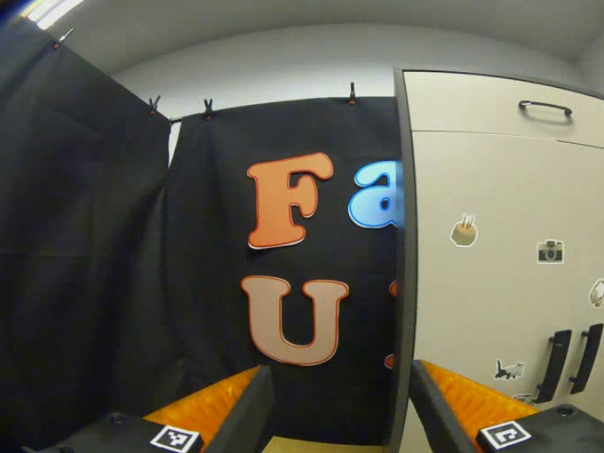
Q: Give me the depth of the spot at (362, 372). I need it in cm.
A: Around 72.9 cm
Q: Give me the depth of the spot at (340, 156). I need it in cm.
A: Around 84.4 cm
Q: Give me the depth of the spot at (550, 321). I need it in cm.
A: Around 29.4 cm
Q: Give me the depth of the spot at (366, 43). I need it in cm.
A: Around 120.3 cm
